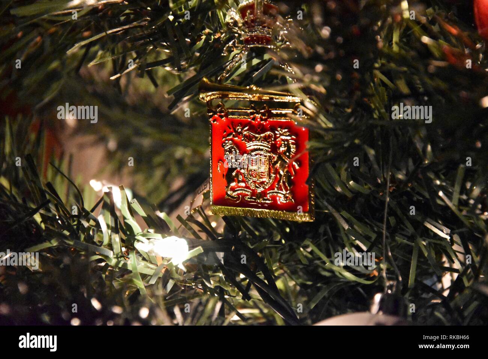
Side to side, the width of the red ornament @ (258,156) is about 46 millimetres.
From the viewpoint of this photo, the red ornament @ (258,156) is 308 millimetres away.
